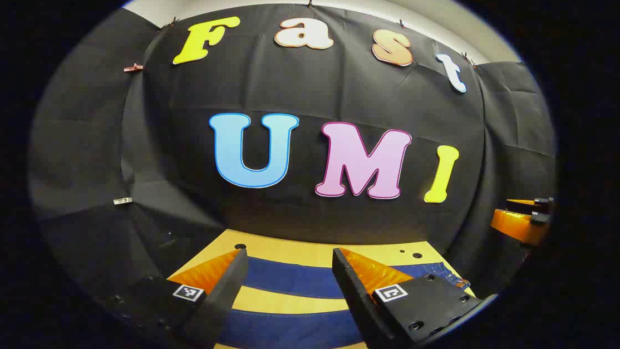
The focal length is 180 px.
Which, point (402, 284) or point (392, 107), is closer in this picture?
point (402, 284)

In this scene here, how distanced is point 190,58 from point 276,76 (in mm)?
382

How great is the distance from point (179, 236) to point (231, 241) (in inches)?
11.36

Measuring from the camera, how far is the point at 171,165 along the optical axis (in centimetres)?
58.7

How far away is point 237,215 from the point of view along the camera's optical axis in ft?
2.24

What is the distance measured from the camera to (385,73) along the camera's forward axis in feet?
1.62

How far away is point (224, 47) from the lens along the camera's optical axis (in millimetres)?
431

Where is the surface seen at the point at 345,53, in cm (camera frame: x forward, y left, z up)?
(46.9, -13.7, 46.5)

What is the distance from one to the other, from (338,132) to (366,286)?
546 mm

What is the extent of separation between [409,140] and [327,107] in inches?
13.24

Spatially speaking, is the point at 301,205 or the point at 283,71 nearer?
the point at 283,71

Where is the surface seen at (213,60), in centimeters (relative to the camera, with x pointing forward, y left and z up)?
(44.8, 33.7, 47.0)

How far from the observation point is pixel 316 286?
474mm

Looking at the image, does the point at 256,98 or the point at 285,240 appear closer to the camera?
the point at 256,98

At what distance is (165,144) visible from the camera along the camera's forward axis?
0.55 m

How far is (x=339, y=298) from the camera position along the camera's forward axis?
16.42 inches

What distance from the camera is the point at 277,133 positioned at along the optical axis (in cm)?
56.2
